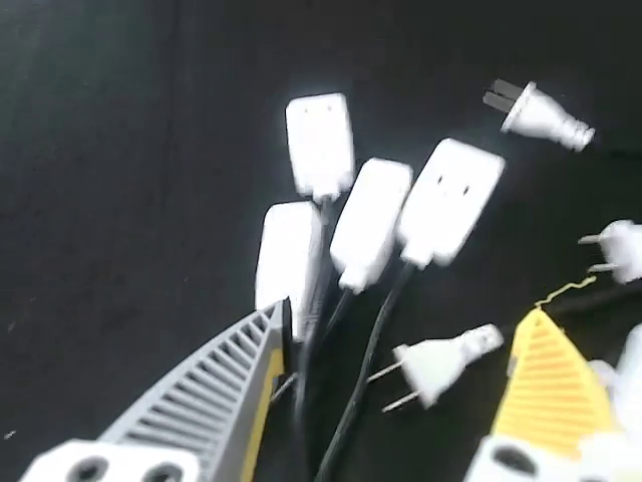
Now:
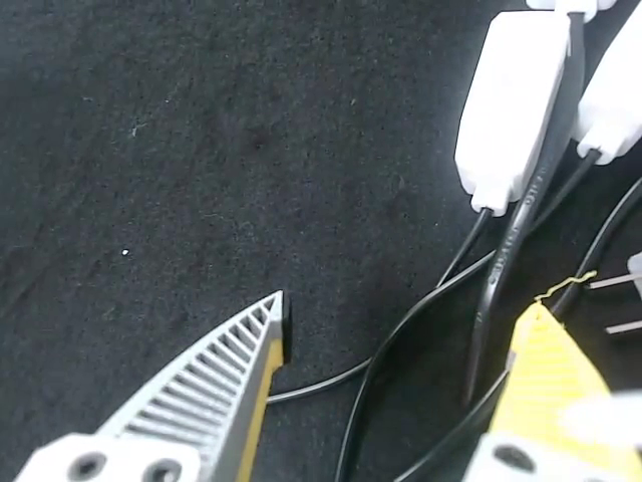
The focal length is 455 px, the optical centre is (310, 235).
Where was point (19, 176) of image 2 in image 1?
out of view
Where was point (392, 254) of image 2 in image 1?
hidden
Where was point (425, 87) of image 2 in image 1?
[239, 255]
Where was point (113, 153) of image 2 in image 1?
out of view
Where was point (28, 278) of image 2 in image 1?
out of view
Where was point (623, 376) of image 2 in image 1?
[407, 443]
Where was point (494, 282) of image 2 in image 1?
[298, 395]
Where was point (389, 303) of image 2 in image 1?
hidden
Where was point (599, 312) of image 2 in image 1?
[381, 398]
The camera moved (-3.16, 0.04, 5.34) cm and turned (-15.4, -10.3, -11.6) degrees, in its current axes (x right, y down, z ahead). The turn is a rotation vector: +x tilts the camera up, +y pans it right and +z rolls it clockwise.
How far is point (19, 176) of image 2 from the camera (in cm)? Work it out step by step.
Match in image 1: out of view, so can't triangulate
Depth by eye ≈ 20.1 cm
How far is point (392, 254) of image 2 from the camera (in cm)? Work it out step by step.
Match in image 1: hidden, so can't triangulate
Depth by eye ≈ 15.3 cm
